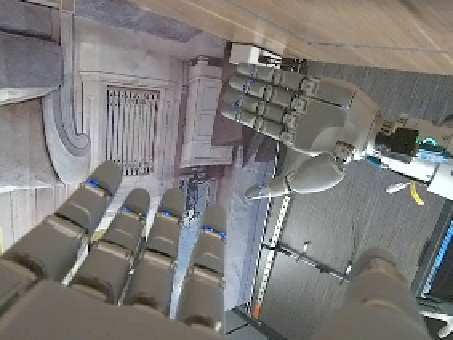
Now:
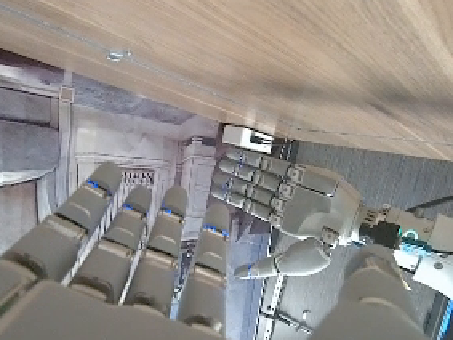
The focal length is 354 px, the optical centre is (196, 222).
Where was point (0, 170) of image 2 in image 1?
[5, 87]
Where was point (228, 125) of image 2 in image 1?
[235, 44]
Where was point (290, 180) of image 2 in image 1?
[304, 93]
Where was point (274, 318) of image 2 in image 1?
[275, 249]
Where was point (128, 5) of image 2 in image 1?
out of view
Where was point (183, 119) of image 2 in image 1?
[188, 36]
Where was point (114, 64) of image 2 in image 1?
out of view
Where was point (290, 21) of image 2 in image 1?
out of view
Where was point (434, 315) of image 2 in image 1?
[433, 244]
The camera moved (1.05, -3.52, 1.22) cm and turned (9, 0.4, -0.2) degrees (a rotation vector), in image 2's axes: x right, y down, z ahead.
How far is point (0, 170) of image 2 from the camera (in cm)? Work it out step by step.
Match in image 1: (5, 87)
Lens distortion: small, but non-square pixels can throw off triangulation
Depth ≈ 63.6 cm
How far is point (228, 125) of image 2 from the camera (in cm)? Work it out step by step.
Match in image 1: (235, 44)
Lens distortion: small, but non-square pixels can throw off triangulation
Depth ≈ 99.2 cm
